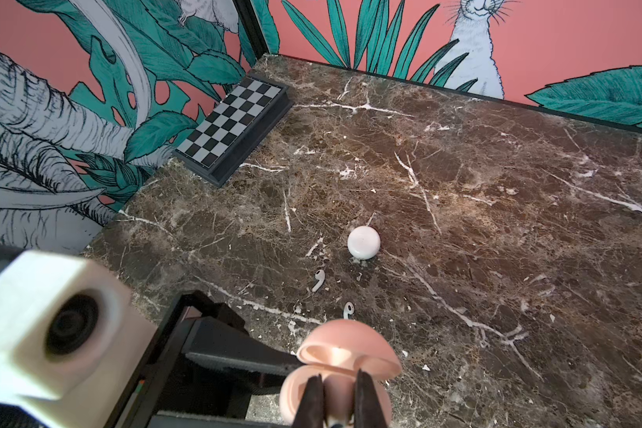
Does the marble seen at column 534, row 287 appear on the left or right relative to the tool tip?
right
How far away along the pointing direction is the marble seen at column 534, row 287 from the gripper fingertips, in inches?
8 in
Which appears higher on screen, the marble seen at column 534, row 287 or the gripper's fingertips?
the marble seen at column 534, row 287
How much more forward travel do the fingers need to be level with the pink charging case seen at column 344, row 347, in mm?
16 mm
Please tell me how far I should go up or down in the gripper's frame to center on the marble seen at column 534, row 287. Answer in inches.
5 in down
